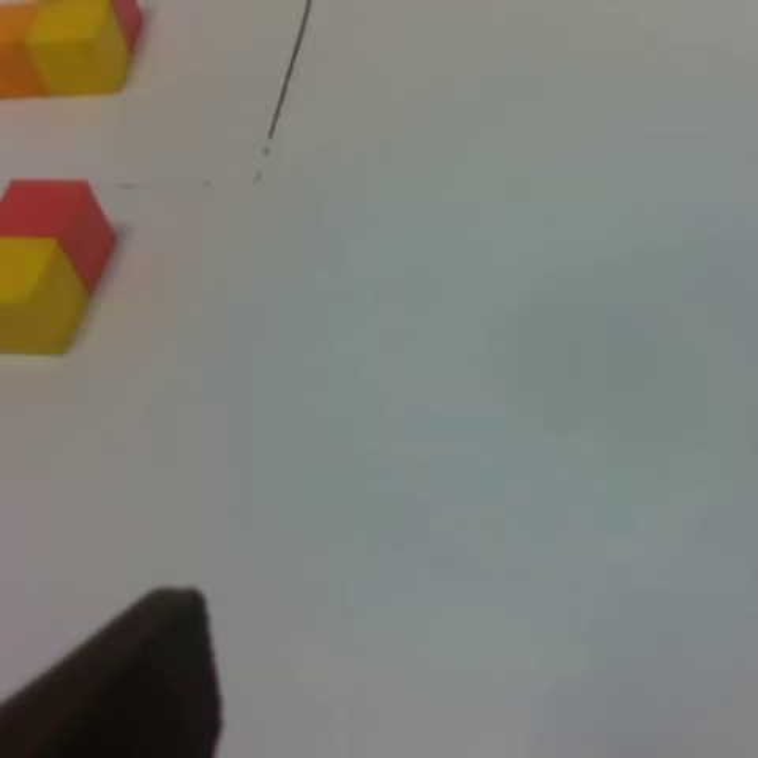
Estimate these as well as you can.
Prompt: Sideways move to line up with the red block @ (56,223), please. (in meters) Roughly is fine. Return JSON. Count right as positive.
Response: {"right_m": -0.22}

Prompt: What's the forward offset of the red block @ (56,223) from the fingertips along the tool axis? (in meters) Roughly is fine. Return JSON.
Response: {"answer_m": 0.36}

